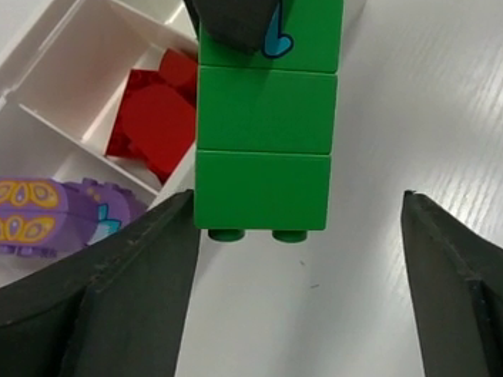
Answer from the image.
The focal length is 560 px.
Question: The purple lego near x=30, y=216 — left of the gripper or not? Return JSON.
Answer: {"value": true}

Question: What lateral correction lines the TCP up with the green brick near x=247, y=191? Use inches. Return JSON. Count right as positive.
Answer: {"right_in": -0.4}

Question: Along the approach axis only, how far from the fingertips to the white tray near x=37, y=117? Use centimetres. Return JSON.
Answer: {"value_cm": 14.2}

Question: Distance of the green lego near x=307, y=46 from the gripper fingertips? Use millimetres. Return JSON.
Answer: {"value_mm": 46}

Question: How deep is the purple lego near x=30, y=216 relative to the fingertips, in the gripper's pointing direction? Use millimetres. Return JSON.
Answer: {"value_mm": 84}

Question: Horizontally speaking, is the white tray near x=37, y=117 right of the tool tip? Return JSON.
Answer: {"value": false}

